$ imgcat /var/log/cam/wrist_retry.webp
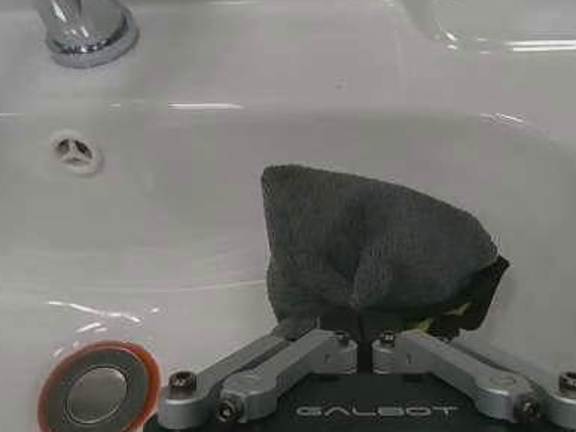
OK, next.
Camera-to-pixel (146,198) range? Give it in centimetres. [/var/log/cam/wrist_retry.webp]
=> It's about 33.0 centimetres away.
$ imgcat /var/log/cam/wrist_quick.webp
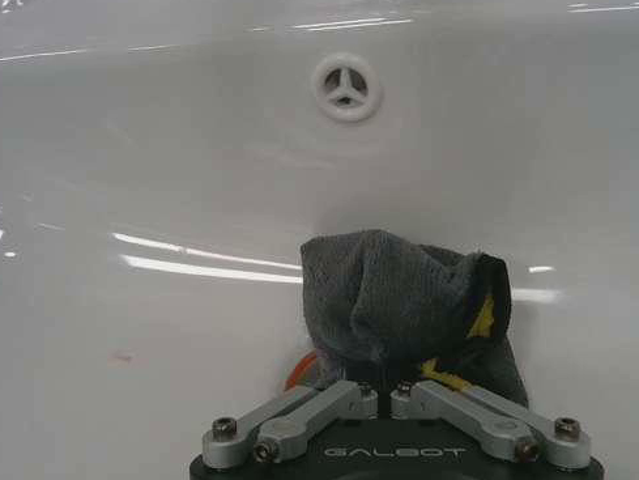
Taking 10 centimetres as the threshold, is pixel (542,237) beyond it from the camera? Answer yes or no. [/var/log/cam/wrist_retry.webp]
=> Yes
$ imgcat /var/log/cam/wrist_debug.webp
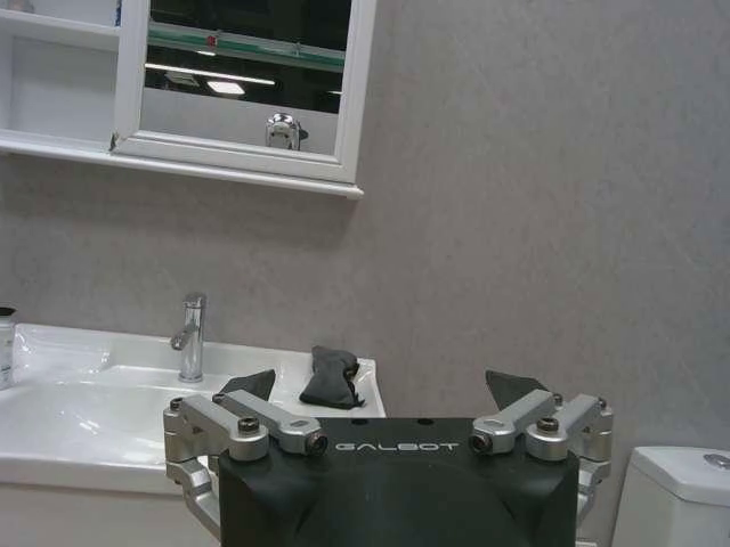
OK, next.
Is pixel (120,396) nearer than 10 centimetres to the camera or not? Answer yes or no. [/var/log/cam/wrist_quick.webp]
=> No
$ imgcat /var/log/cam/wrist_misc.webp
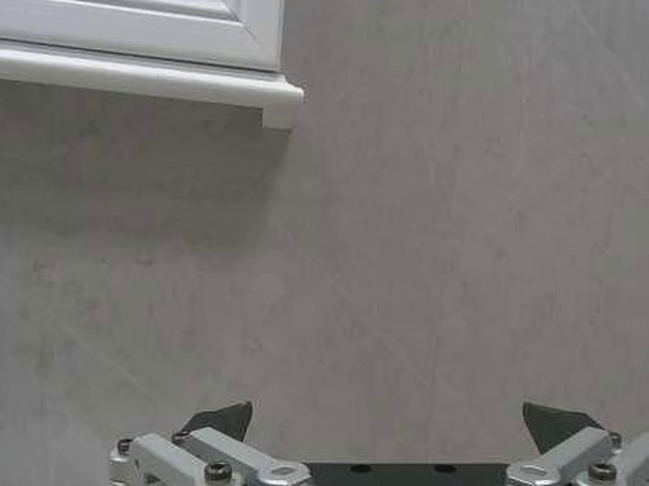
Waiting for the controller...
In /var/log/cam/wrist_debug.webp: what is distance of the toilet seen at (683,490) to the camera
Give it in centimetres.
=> It's 89.2 centimetres away.
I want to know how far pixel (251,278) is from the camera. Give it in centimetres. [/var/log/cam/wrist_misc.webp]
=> It's 54.2 centimetres away.
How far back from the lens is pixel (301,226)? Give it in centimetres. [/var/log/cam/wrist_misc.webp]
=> Looks like 54.6 centimetres.
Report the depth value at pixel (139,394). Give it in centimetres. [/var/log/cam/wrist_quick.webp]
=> About 26.9 centimetres.
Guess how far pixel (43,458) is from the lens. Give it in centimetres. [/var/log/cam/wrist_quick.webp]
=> About 26.3 centimetres from the camera.
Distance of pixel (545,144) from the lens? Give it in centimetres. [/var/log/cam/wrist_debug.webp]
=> Roughly 98.1 centimetres.
